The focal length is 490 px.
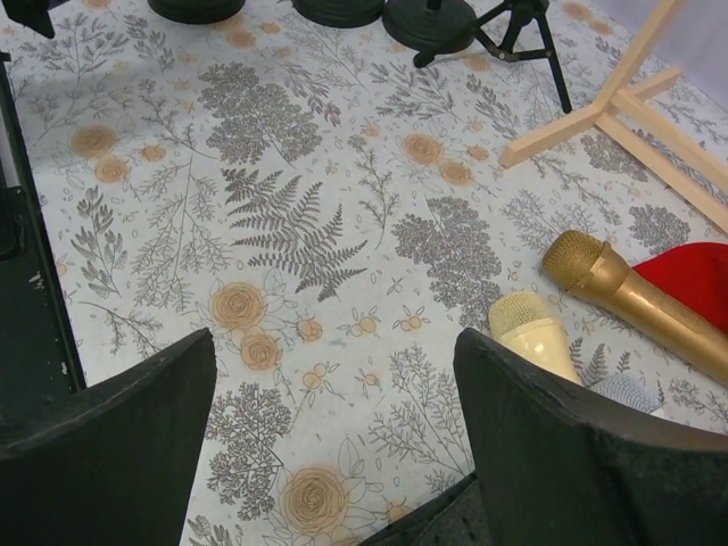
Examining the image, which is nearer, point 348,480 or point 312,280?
point 348,480

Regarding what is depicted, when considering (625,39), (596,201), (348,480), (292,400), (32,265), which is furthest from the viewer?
(625,39)

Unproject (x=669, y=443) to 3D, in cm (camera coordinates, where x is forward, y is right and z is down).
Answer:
(6.2, 3.8, 2.1)

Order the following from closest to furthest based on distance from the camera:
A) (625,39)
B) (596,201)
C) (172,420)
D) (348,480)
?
(172,420), (348,480), (596,201), (625,39)

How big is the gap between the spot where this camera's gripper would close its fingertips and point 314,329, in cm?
21.8

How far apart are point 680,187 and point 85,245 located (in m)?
0.537

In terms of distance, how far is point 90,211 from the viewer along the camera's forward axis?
388 millimetres

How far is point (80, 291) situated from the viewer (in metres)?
0.351

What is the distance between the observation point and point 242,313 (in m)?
0.362

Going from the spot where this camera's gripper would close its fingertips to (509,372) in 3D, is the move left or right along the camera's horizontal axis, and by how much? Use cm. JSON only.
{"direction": "right", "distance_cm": 4.0}

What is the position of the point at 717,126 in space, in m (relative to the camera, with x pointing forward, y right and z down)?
(0.563, 0.389, -0.161)

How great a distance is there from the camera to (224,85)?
1.600ft

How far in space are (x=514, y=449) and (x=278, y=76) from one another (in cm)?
48.5

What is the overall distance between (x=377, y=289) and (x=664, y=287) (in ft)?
0.794

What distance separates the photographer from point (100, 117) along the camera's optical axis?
443 millimetres

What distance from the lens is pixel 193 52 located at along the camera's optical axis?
508 millimetres

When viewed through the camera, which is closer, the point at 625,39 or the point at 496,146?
the point at 496,146

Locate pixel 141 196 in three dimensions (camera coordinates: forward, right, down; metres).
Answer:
(0.403, -0.187, -0.065)

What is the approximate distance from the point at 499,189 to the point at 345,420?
261mm

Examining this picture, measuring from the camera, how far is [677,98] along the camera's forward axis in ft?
1.905

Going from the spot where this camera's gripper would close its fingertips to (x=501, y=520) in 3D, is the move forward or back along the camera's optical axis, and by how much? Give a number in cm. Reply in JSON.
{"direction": "back", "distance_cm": 4.1}

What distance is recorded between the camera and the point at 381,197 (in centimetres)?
44.0

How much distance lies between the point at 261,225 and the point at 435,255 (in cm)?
14.7

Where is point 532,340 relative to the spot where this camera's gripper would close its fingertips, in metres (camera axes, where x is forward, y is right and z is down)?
(0.186, 0.122, 0.025)

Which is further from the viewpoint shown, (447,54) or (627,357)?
(447,54)

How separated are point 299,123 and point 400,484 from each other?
1.092ft

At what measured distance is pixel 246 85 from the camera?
49.2 cm
